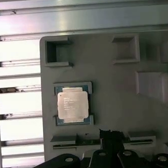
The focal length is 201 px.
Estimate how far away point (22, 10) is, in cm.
31.0
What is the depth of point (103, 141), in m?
0.14
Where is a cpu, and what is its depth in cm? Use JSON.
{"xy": [73, 105], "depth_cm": 28.2}
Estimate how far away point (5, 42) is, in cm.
30.5
